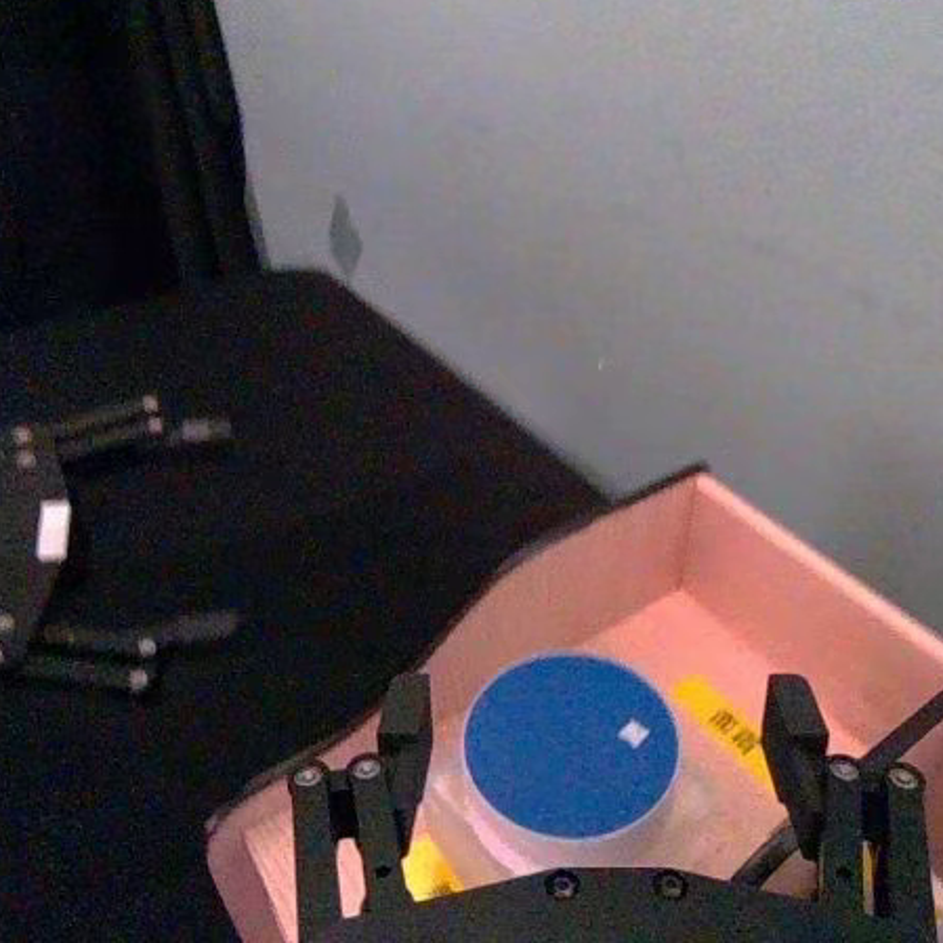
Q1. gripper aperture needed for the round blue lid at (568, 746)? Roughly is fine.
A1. My estimate is 2 inches.

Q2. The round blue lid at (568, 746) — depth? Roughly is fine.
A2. Estimated at 8 inches.

